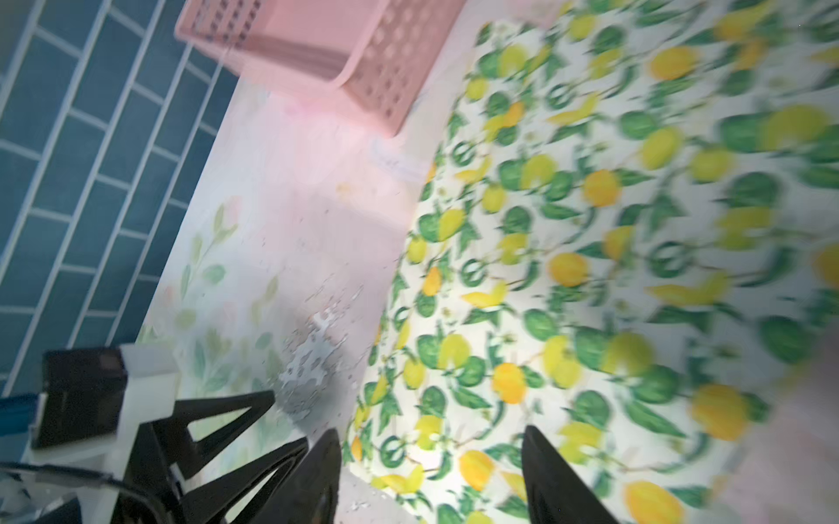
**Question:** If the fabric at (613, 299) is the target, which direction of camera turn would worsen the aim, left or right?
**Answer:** Left

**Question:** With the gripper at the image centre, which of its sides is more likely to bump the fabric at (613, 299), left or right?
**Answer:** Right

